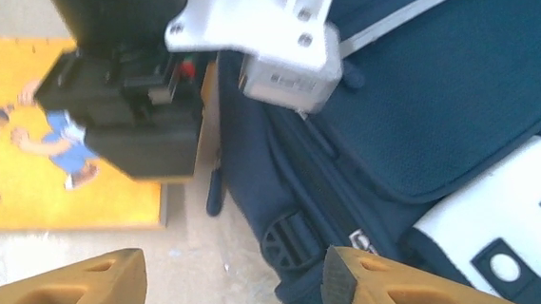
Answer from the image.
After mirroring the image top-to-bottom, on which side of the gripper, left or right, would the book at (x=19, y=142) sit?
Left
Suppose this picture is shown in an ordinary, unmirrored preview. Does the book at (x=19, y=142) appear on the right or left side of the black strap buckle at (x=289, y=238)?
Left
